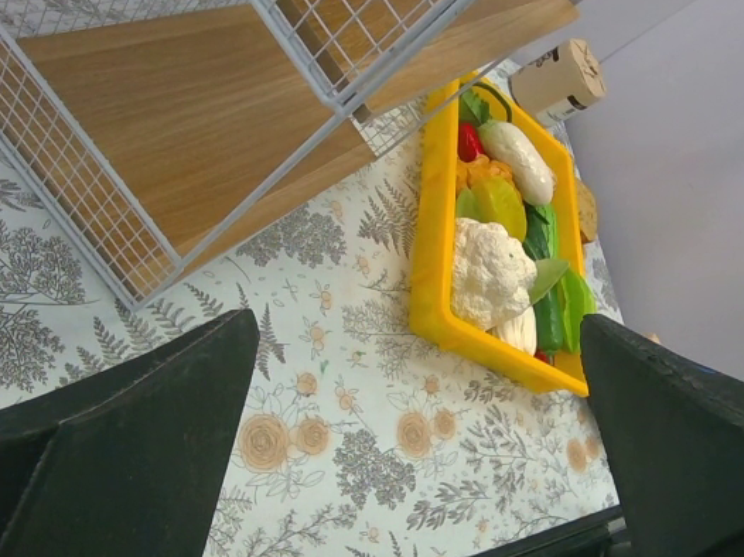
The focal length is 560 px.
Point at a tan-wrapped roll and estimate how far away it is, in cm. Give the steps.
Location: (560, 84)
Opposite edges: (542, 57), (576, 112)
Span in the image = √((576 − 542)² + (112 − 57)²) = 65 px
True span ≈ 10.1 cm
Depth = focal length × true span / span in the image = 560 × 10.1 / 65 = 87.0 cm
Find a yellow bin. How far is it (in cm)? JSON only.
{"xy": [434, 323], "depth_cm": 49.8}
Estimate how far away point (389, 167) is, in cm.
60.8
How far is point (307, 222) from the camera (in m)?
0.499
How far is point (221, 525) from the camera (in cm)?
35.4
